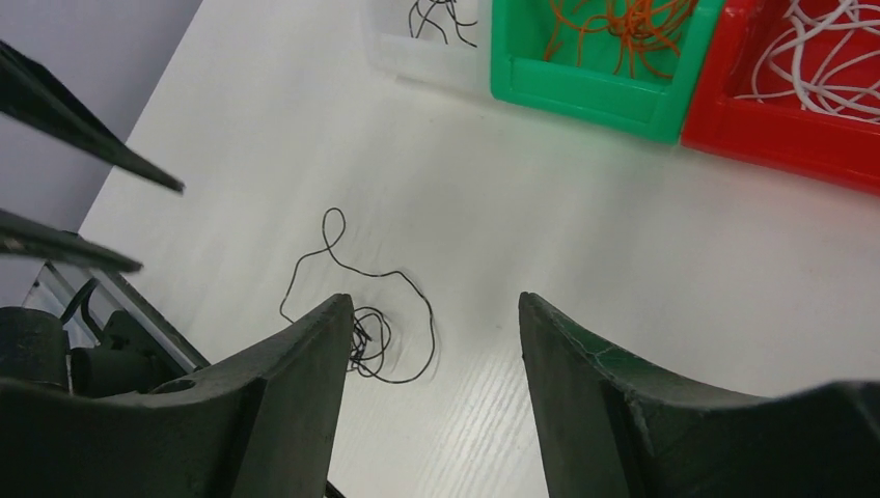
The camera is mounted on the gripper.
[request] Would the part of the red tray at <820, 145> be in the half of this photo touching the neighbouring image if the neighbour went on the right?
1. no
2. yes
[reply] 2. yes
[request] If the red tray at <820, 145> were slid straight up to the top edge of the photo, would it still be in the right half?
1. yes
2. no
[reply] 1. yes
